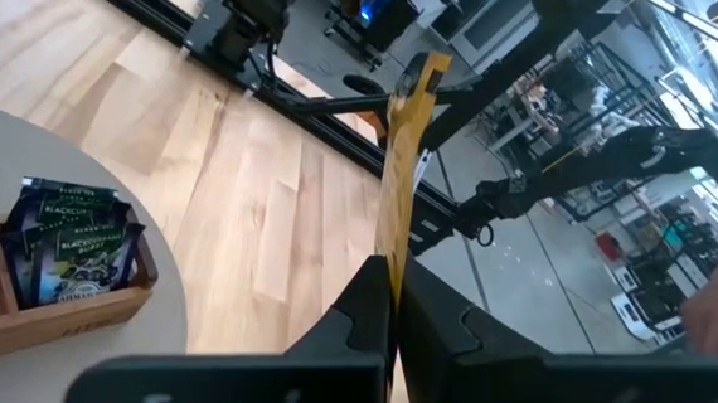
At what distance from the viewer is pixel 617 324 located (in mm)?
4617

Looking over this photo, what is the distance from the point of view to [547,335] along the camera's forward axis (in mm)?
3109

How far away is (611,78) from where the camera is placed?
4.844 m

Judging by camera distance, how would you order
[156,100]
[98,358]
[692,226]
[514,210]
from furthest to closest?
[692,226] → [514,210] → [156,100] → [98,358]

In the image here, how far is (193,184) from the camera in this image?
0.462m

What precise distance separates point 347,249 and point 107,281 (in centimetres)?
34.3

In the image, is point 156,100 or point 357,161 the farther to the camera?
point 357,161

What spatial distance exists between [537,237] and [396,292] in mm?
4838

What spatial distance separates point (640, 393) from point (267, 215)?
1.645 ft

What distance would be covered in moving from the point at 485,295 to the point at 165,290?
107.05 inches

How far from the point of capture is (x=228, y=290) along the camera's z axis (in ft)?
1.341

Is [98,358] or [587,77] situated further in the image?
[587,77]

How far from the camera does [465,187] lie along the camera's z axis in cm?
380.1

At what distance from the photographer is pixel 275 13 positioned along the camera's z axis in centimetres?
56.1

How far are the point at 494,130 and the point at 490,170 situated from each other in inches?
39.67

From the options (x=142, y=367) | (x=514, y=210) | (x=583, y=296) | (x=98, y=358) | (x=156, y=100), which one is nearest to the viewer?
(x=142, y=367)

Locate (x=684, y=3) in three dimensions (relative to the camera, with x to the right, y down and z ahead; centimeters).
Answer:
(343.9, -209.6, 433.1)

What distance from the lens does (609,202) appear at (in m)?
5.424

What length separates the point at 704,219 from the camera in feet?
15.071

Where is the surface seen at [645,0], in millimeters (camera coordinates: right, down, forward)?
(3180, -2231, 4542)

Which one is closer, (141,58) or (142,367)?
(142,367)

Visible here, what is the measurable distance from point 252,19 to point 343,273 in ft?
1.252

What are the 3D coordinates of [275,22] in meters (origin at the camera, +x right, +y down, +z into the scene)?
(-0.118, -0.252, 0.572)
